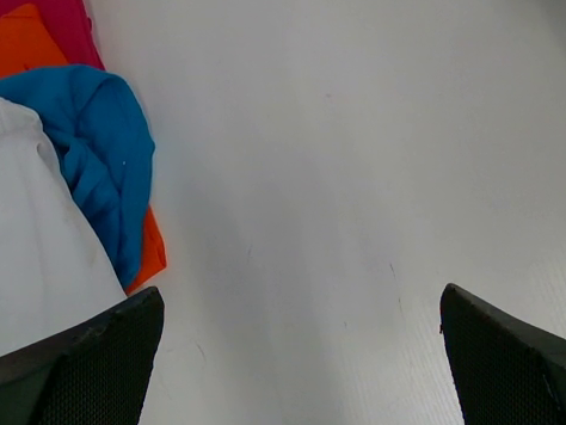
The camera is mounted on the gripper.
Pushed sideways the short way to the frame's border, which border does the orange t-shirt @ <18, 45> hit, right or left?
left
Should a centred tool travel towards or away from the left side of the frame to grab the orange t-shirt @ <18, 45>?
towards
